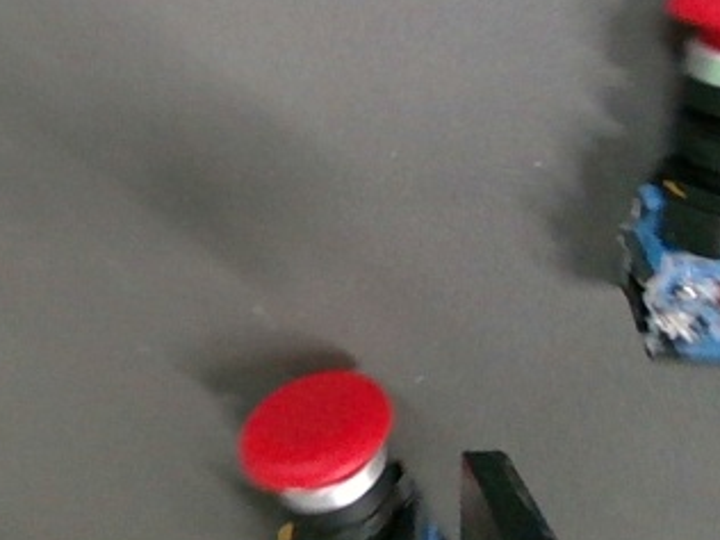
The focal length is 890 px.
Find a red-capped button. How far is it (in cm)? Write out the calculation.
Pixel: (324, 424)
Opposite edges: (243, 461), (389, 402)
Span in the image = sqrt((389 - 243)^2 + (461 - 402)^2) = 157 px
Real span ≈ 3.7 cm
Depth = focal length * real span / span in the image = 890 * 3.7 / 157 = 21.0 cm
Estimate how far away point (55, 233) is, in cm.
22.9
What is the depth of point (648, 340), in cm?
18.7
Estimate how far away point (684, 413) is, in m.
0.217
